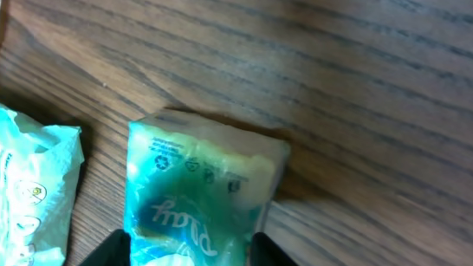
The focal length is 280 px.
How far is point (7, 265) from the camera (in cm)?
13.6
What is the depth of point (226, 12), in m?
0.09
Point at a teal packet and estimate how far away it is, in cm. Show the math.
Location: (204, 165)
Edge pixels: (125, 191), (256, 231)
Size in pixels = sqrt((256 - 125)^2 + (231 - 191)^2) = 137 px
Physical size ≈ 4.5 cm
Depth = focal length * physical size / size in pixels = 280 * 4.5 / 137 = 9.2 cm
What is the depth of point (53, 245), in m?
0.14
